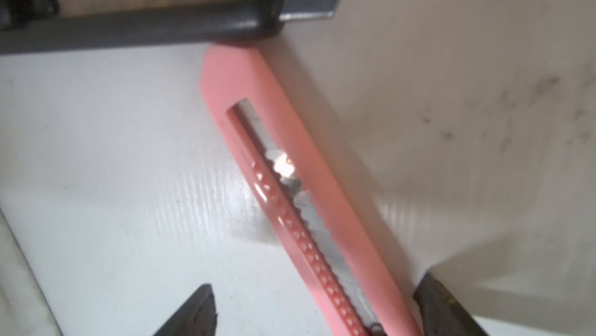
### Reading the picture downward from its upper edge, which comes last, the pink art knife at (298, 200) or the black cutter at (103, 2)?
The pink art knife.

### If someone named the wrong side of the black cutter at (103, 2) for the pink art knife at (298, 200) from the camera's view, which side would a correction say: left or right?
Right.

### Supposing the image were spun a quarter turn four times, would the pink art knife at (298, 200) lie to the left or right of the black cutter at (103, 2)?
Right.

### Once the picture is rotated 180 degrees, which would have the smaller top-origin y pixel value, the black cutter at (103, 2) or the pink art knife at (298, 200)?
The pink art knife.

